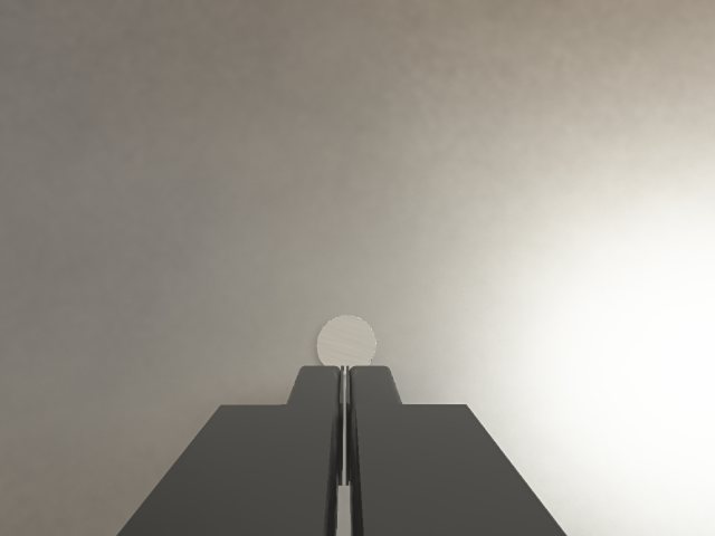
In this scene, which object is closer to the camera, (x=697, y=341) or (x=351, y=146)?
(x=697, y=341)

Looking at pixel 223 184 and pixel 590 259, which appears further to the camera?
pixel 223 184

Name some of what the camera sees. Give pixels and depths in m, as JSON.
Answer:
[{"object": "coin", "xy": [346, 343], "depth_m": 0.175}]

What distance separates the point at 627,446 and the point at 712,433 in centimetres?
3.0

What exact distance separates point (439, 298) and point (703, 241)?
113 millimetres

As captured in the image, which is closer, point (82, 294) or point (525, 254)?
point (525, 254)

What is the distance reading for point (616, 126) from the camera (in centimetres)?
20.0

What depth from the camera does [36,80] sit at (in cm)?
26.6

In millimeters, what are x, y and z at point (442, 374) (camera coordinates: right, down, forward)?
(35, 43, 168)

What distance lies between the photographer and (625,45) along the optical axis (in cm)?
21.8

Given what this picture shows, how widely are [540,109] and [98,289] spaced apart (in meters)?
0.238

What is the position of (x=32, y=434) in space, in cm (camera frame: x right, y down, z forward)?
(-14.1, 7.3, 18.0)

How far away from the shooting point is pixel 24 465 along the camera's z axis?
175 mm

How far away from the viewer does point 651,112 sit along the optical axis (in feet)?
0.659

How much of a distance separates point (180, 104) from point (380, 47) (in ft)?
0.399

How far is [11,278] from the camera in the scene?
21.2 centimetres

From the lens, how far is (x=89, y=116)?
9.77 inches

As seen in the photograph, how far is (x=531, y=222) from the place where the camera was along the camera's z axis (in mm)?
187
